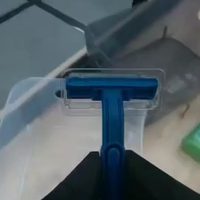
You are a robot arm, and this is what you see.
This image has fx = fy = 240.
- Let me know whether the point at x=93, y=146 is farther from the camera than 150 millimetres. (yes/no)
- yes
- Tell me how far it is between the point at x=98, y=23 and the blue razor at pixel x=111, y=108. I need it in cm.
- Looks like 23.9 centimetres.
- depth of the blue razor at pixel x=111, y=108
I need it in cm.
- The depth is 10.3 centimetres.
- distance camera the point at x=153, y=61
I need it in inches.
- Maybe 15.3 inches.
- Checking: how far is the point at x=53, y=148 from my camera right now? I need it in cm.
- It's roughly 29.2 centimetres from the lens.
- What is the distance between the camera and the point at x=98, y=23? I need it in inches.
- It's 12.6 inches away.
